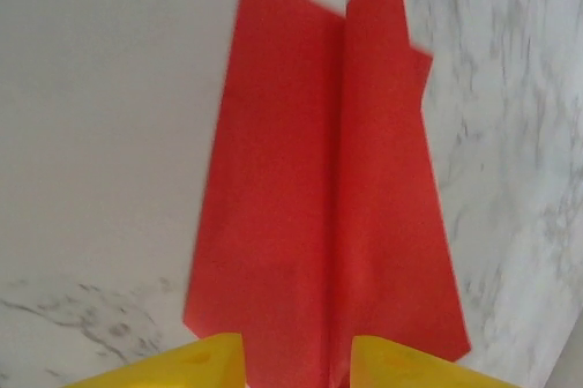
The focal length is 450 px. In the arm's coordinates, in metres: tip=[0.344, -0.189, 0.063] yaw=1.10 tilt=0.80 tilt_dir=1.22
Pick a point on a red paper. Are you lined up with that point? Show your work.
Red paper: at (322, 251)
Spot straight below the gripper: (170, 269)
Offset right in the picture ≈ 0.061 m
Offset up in the picture ≈ -0.016 m (as if seen from straight overhead; perspective puts the point's pixel above the landing spot)
Picture right, in the arm's axes = (cos(yaw), sin(yaw)) = (cos(1.10), sin(1.10)) = (0.454, 0.891)
Picture up, in the arm's axes = (-sin(yaw), cos(yaw)) = (-0.891, 0.454)
Move = offset right * picture right + offset up * picture up = 0.061 * (0.454, 0.891) + (-0.016) * (-0.891, 0.454) = (0.042, 0.047) m
Goal = tip + move = (0.344, -0.189) + (0.042, 0.047) = (0.386, -0.142) m
Distance to move = sqrt(0.042^2 + 0.047^2) = 0.063 m
Lined up (within 0.02 m)? 0.063 >= 0.02, so no
